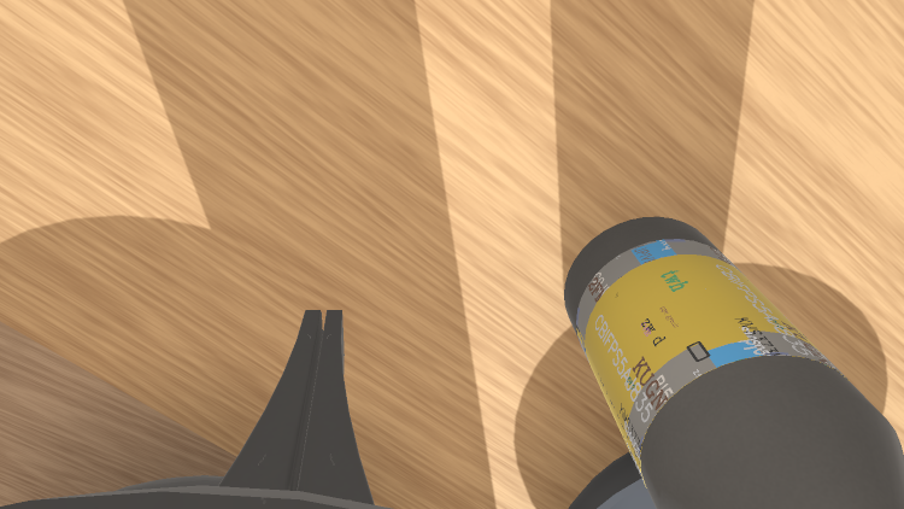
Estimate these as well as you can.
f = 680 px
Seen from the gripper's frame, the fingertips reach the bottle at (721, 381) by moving 7.4 centimeters right, 3.0 centimeters down and 2.6 centimeters forward.
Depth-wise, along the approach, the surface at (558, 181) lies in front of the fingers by 9.8 centimeters.
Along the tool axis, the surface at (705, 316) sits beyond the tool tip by 4.6 centimeters.
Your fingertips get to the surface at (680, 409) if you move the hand 6.7 centimeters right, 3.7 centimeters down and 2.5 centimeters forward.
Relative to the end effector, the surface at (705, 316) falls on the right.
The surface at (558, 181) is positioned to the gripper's right.
